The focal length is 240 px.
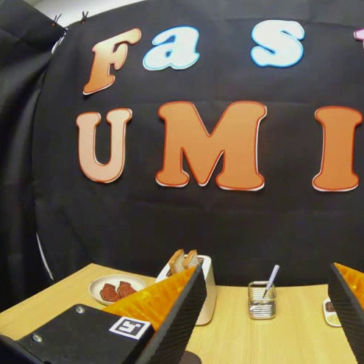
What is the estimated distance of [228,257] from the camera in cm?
76.1

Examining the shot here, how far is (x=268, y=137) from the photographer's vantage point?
687 mm

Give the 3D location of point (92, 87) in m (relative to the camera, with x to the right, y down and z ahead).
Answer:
(-0.441, -0.457, 0.959)

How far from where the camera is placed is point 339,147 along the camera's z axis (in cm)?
61.2

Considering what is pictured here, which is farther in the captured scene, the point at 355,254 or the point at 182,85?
the point at 182,85

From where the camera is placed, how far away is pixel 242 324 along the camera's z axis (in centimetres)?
53.2

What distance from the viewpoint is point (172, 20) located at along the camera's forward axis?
812 millimetres

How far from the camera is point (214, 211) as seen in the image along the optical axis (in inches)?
30.07

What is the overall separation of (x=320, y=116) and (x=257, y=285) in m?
0.628

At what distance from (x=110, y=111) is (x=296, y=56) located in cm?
73.9

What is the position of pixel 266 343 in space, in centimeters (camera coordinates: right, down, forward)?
(15.3, 45.1, 43.3)

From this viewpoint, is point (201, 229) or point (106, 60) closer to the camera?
point (201, 229)

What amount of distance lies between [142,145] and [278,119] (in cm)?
48.0

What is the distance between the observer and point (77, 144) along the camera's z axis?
0.992m

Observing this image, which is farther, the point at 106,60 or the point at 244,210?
the point at 106,60

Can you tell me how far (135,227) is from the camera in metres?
0.896

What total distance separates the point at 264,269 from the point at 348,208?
1.186 feet

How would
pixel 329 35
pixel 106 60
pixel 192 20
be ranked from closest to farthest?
pixel 329 35 < pixel 192 20 < pixel 106 60

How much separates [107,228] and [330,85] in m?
1.030

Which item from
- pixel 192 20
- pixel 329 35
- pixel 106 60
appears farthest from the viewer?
pixel 106 60

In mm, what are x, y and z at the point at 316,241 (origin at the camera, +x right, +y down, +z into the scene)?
(406, 224, 655)

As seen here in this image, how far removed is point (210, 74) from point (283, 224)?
0.626 meters

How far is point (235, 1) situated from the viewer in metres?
0.712
